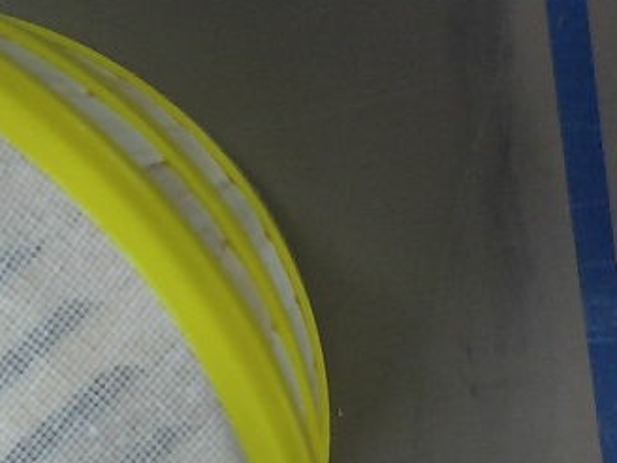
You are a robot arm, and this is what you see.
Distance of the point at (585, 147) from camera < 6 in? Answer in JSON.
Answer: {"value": false}
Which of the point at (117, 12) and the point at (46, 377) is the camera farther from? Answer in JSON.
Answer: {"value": "point at (117, 12)"}
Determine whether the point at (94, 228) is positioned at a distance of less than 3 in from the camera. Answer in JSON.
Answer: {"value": false}
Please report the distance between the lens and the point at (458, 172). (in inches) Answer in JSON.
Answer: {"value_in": 9.1}
